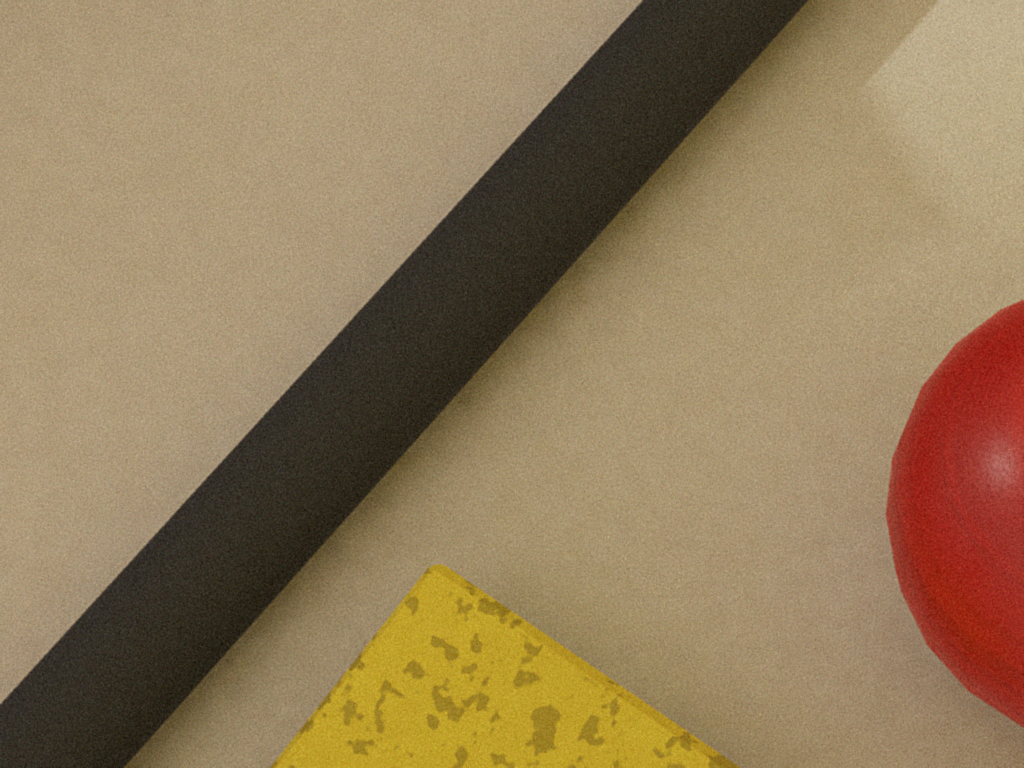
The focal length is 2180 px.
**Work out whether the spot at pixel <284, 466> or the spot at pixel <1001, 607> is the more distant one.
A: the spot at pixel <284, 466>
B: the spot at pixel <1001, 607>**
A

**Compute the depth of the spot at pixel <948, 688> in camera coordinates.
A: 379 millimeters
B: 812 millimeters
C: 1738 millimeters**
A

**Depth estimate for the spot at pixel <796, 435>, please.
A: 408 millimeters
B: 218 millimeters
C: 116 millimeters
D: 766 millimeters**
A

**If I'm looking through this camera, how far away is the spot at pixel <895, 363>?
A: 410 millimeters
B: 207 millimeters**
A

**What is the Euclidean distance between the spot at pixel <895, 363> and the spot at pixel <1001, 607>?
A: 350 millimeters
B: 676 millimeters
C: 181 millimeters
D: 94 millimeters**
D

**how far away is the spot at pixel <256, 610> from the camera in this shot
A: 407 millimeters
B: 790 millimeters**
A

